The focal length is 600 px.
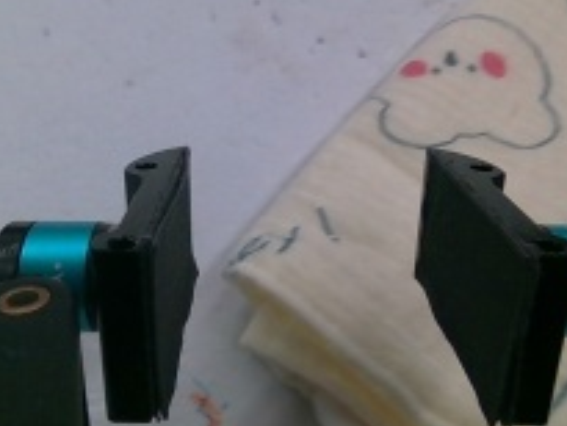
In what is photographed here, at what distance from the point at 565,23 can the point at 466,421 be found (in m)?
0.134

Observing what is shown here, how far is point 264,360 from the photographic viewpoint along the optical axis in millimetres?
139

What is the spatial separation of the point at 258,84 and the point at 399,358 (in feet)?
0.298

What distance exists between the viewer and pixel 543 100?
6.94 inches

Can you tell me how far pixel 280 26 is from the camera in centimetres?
19.3

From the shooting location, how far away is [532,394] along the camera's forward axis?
7.8 centimetres

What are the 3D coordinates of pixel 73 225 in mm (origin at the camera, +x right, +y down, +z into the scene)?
(-29, 2, 82)

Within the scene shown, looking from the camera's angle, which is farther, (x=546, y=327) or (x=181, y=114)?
(x=181, y=114)

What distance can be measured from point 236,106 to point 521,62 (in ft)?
0.285

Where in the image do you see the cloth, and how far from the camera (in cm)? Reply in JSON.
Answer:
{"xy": [477, 98], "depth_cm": 17.3}

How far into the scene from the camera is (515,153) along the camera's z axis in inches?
6.55

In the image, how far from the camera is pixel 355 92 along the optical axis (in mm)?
185

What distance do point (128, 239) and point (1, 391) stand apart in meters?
0.025

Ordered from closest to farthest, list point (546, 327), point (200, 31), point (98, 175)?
point (546, 327)
point (98, 175)
point (200, 31)

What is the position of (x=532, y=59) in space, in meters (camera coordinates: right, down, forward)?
(0.075, -0.047, 0.183)

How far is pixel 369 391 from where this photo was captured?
0.128m

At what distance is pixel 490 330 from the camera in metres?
0.081

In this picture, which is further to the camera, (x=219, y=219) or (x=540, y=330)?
(x=219, y=219)
